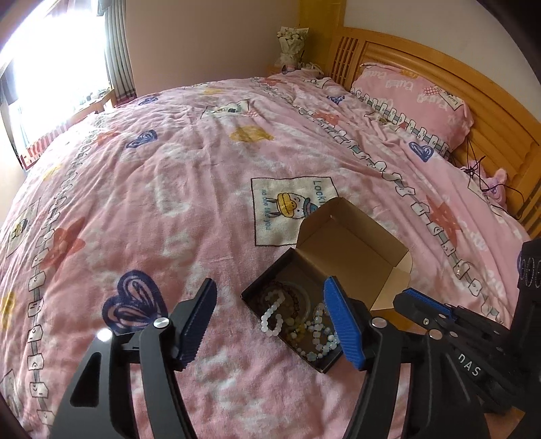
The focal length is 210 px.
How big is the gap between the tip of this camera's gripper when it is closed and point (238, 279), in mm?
180

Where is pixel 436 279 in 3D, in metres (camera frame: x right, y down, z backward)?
(0.333, 0.094, -0.307)

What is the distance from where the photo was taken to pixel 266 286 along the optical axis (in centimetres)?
29.1

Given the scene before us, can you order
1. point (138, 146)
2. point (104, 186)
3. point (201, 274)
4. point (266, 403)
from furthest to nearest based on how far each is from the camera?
1. point (138, 146)
2. point (104, 186)
3. point (201, 274)
4. point (266, 403)

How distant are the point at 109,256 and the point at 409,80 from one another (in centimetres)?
127.8

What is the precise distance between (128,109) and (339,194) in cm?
112.1

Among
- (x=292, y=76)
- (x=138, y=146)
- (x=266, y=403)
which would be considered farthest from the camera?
(x=292, y=76)

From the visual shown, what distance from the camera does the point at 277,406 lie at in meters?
0.195

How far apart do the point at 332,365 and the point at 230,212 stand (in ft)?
0.982

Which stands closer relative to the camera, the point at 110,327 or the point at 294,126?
the point at 110,327

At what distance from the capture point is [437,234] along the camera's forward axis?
1.251 feet

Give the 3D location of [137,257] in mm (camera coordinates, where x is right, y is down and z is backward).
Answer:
(-226, 43, -304)

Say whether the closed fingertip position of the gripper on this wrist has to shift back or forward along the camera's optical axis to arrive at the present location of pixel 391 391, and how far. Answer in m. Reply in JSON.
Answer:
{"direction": "back", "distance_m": 0.088}

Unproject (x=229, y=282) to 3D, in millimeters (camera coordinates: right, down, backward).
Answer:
(-59, 74, -298)

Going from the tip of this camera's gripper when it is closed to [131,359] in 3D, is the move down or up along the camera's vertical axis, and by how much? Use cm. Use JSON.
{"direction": "down", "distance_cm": 2.2}

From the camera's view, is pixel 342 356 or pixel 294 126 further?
pixel 294 126

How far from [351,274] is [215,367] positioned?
0.230 m

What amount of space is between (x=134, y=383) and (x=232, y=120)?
0.742m

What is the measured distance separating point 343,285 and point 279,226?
15.6 cm

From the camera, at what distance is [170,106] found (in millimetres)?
746

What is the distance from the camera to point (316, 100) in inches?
32.78

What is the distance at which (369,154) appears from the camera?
1.874 ft

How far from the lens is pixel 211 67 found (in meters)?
1.286

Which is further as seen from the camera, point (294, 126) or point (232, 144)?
point (294, 126)

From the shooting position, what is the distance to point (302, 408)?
194mm

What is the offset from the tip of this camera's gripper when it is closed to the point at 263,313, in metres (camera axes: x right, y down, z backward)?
(-0.007, 0.074, -0.134)

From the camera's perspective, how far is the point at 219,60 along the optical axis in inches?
49.32
